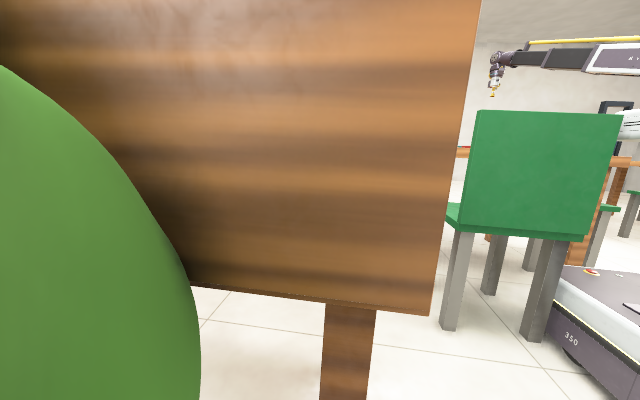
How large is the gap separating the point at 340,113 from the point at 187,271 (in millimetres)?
190

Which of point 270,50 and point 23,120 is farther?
point 270,50

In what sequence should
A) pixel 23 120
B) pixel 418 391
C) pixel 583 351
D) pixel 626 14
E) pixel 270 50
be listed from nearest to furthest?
pixel 23 120 < pixel 270 50 < pixel 418 391 < pixel 583 351 < pixel 626 14

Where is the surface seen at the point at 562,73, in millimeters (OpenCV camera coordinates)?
(5651, -2948, 5733)

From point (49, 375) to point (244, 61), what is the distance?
0.19 metres

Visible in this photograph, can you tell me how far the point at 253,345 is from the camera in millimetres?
854

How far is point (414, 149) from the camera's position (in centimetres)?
17.6

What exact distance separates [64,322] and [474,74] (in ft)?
25.15

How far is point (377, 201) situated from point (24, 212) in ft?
0.57

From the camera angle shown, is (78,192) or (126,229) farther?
(126,229)

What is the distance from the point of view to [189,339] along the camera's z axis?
0.632ft

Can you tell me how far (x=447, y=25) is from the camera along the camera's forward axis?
158 mm

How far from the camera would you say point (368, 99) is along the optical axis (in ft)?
0.57

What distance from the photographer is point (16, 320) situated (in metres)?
0.06

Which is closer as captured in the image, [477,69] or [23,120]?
[23,120]

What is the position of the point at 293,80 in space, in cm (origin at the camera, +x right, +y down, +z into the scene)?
(-1.9, -8.6, 17.7)

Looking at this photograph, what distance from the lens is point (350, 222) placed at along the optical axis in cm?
19.3

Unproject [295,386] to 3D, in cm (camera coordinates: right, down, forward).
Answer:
(-7.1, 54.4, 71.7)

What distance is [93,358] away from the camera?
10.4cm

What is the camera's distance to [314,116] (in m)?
0.18

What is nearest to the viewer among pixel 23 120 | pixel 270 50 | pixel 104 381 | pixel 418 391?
pixel 23 120

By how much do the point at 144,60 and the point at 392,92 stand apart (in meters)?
0.19

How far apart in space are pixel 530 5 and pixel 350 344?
6.49 m
